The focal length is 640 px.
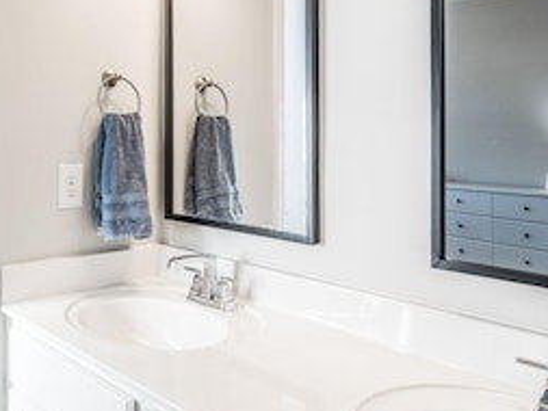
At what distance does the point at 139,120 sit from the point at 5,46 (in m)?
0.45

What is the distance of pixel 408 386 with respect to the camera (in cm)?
123

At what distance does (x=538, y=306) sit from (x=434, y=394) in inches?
10.0

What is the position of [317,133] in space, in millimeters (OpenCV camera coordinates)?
(98, -181, 1548)

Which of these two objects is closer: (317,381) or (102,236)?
(317,381)

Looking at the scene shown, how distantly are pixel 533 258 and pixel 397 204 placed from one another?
296 millimetres

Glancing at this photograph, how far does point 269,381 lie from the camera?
48.4 inches

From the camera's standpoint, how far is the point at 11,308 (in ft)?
5.43

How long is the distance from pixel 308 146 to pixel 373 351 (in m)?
0.49

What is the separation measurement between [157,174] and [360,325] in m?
0.83

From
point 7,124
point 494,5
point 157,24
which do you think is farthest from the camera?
point 157,24

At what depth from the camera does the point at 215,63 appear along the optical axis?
5.93 ft

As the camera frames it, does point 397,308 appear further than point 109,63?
No

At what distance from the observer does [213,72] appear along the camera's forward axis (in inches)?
71.6

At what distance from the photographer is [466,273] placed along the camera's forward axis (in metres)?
1.32

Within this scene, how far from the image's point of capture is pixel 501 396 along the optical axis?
3.98ft

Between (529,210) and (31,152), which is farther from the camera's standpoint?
(31,152)

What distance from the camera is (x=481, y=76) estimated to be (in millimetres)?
1262

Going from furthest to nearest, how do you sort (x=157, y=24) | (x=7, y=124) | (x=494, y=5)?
(x=157, y=24) > (x=7, y=124) > (x=494, y=5)

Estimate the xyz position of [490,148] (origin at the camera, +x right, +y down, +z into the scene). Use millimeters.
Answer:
(406, -117, 1266)

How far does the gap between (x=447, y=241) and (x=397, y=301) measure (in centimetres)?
18

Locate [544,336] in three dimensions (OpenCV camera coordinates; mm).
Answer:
(469, 222, 1228)

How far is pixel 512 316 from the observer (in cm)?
129
